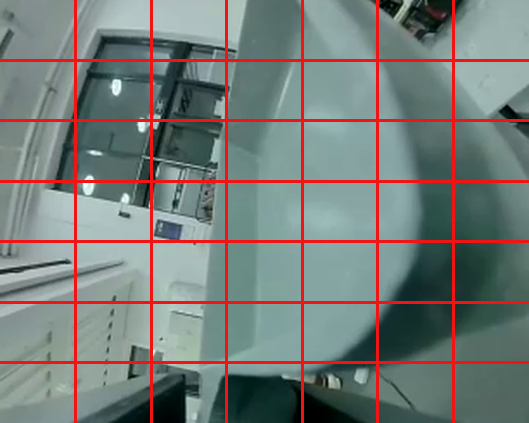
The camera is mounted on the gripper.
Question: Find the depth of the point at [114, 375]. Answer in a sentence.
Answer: The distance between the lens and the point at [114, 375] is 3.62 meters.

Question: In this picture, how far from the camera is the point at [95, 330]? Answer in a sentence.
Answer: The point at [95, 330] has a depth from the camera of 3.16 meters.

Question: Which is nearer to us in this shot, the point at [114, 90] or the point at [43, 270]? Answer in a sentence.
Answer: Between the point at [43, 270] and the point at [114, 90], the nearer to the camera turns out to be the point at [43, 270].

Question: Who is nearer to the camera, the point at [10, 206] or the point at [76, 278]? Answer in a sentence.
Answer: Weighing the point at [10, 206] against the point at [76, 278] for camera distance, the nearer is the point at [76, 278].

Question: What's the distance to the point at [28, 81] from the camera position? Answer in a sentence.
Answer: The distance between the lens and the point at [28, 81] is 3.39 meters.

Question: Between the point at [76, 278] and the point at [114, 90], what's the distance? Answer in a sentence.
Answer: In the real scene, the point at [76, 278] and the point at [114, 90] are separated by 3.59 meters, point to point.

